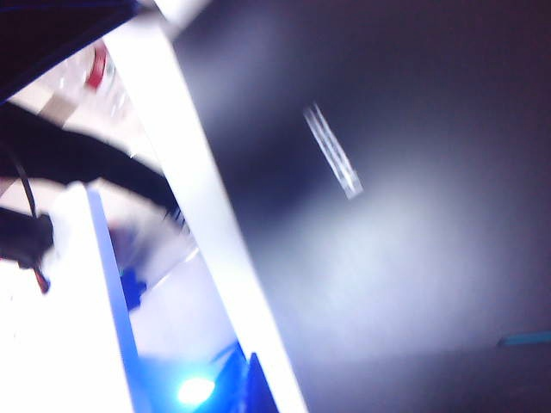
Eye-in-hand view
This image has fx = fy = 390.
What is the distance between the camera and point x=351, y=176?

about 19.9 centimetres

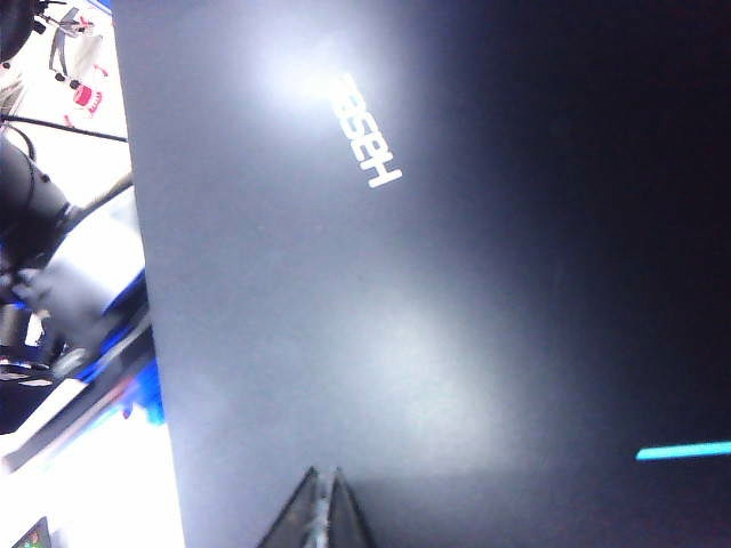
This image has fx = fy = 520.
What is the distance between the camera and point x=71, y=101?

about 94.4 centimetres

